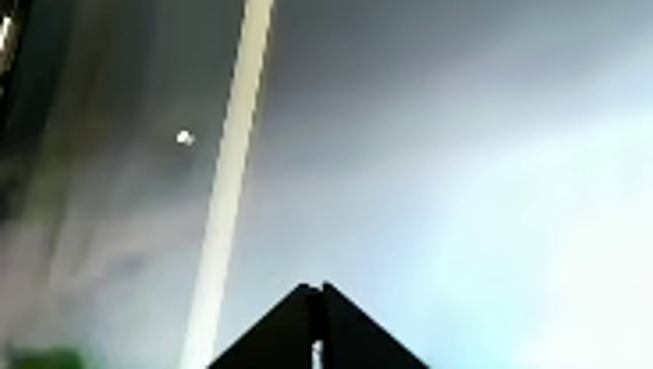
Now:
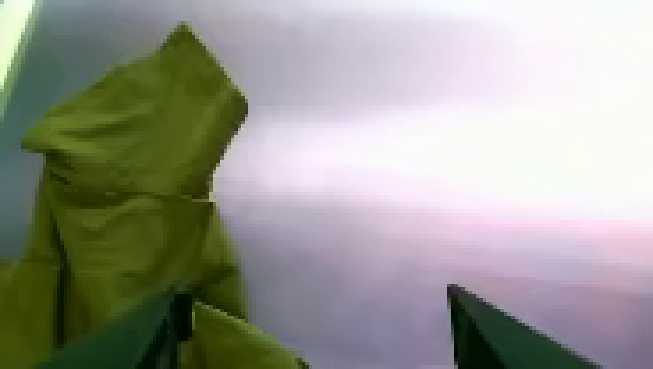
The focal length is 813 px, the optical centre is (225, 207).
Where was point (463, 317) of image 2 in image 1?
on the gripper
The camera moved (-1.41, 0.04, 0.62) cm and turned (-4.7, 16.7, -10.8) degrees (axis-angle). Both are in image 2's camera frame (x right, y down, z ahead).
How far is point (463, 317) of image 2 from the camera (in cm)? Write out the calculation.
Same point in image 1: it moves with the camera, so can't triangulate
Estimated depth ≈ 15.2 cm
